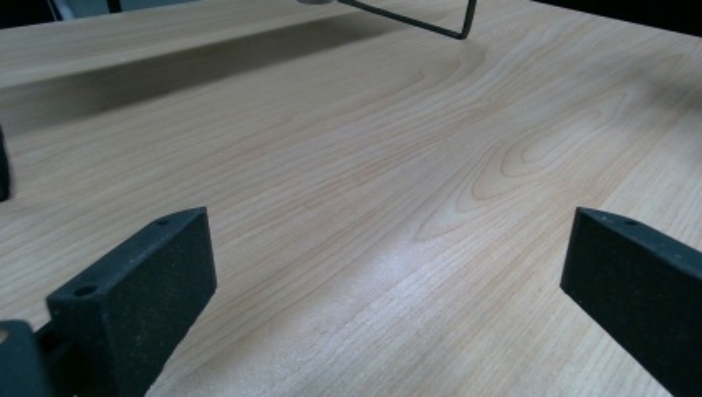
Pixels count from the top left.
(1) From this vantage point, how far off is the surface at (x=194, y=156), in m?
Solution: 0.264 meters or so.
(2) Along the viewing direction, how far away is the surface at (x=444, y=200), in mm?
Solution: Around 237 millimeters.
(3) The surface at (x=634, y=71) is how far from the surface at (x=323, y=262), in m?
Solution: About 0.473 meters.
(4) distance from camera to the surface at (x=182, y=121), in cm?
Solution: 30.0 centimeters from the camera.
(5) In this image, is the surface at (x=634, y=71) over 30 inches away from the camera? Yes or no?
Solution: No.
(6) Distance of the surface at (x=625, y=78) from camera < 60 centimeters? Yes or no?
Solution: Yes.
